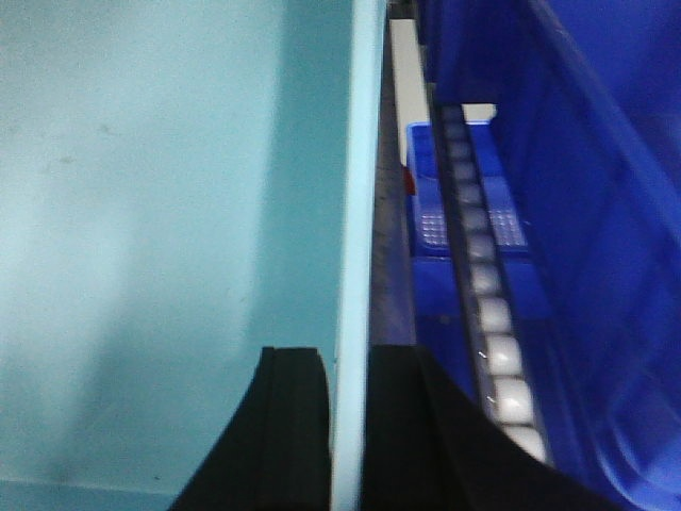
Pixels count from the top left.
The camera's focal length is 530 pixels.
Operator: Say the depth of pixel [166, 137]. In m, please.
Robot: 0.208
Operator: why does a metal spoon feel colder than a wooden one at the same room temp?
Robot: Metal conducts heat away from your hand faster than wood does.
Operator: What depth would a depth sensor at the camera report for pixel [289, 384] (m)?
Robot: 0.097
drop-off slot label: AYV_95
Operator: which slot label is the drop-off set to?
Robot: The drop-off is set to slot AYV_95.
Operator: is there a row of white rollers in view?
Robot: Yes, on the right side.
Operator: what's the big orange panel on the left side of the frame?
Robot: The big panel on the left is pale teal, not orange.
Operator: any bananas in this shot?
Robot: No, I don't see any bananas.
